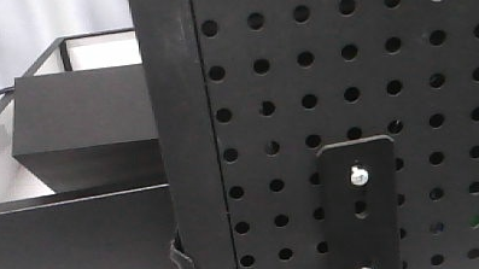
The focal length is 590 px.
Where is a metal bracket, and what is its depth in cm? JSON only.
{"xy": [356, 168], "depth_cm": 22.9}
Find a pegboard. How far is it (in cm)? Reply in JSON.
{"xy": [351, 21], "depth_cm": 20.8}
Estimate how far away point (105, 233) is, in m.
0.268
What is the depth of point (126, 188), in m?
0.263
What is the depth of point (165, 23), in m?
0.199
